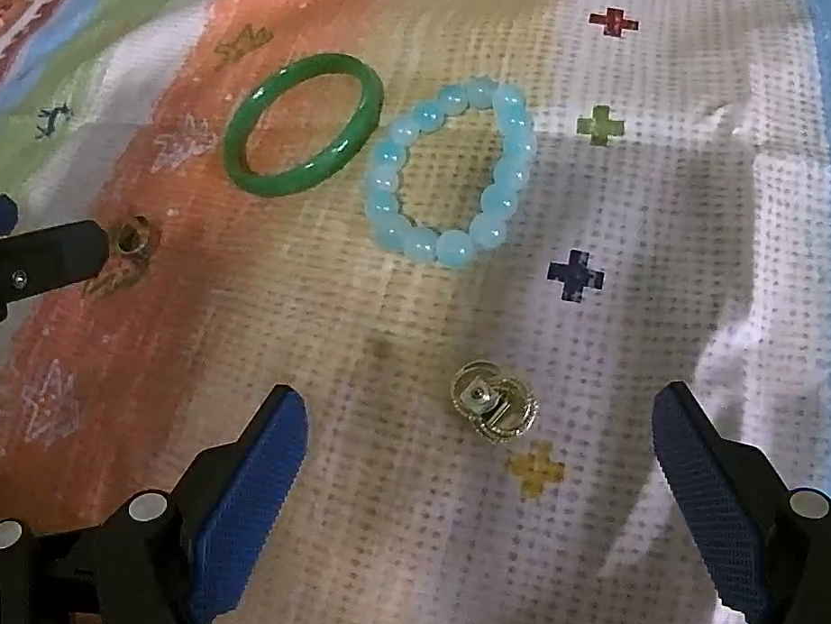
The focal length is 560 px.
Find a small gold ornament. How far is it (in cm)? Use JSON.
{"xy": [494, 398], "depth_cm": 15.0}
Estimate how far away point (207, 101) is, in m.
0.243
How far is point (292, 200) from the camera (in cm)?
19.9
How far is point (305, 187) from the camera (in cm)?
20.0
